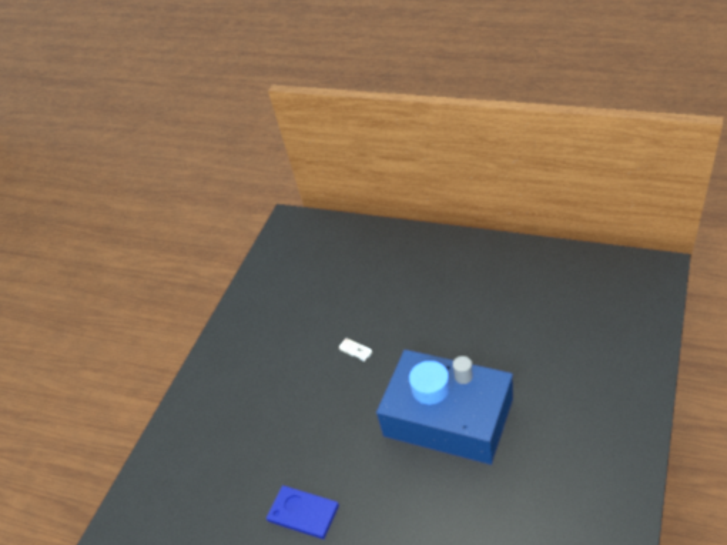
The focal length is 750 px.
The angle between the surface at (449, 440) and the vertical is 0 degrees.
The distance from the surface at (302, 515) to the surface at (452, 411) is 10.0 in.
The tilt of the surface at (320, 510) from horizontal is 0 degrees.
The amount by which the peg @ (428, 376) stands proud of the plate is 1.2 in.
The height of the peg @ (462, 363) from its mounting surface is 1.2 in.
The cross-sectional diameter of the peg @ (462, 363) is 1.0 in.
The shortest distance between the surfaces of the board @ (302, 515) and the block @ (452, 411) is 4.9 in.
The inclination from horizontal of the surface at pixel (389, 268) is 0 degrees.
